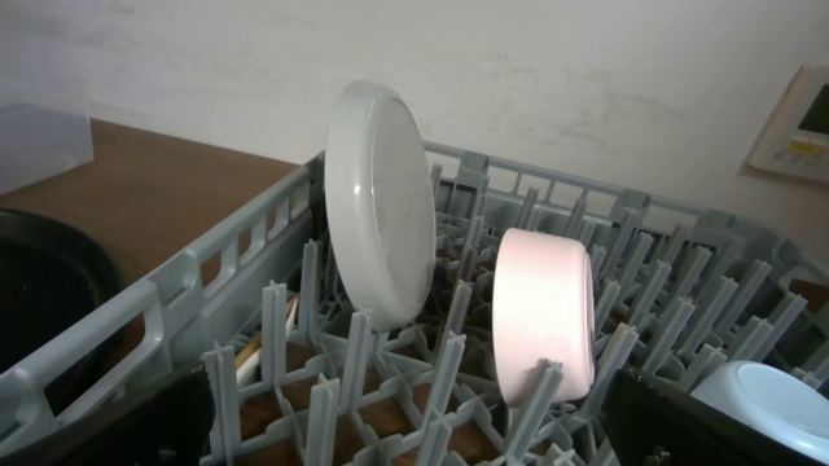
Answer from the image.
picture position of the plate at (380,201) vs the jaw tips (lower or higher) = higher
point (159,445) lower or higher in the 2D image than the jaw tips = lower
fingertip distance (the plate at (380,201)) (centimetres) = 16
